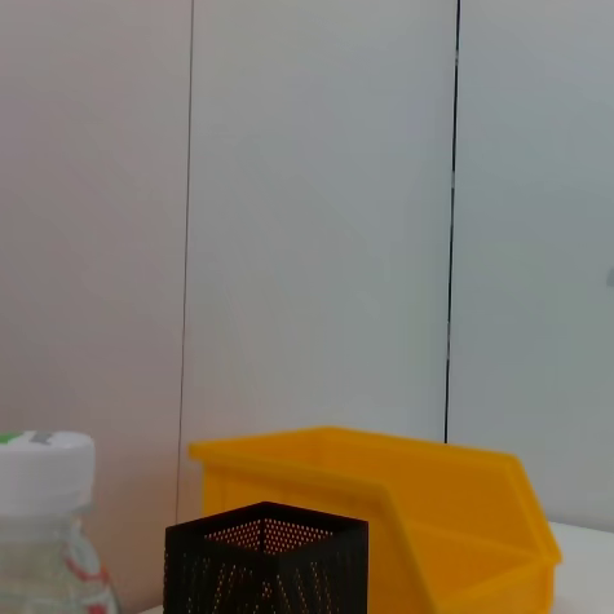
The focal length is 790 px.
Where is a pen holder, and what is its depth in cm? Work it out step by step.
Location: (264, 562)
Endpoints: (164, 557), (369, 557)
Span in pixels = 369 - 164 = 205 px
Real span ≈ 9.6 cm
Distance = focal length × real span / span in pixels = 790 × 9.6 / 205 = 37.0 cm
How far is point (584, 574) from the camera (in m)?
0.67
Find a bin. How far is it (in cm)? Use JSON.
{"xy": [393, 509], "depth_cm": 42.9}
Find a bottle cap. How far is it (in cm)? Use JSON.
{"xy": [30, 465], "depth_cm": 19.3}
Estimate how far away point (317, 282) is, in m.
0.73
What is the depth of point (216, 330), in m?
0.63
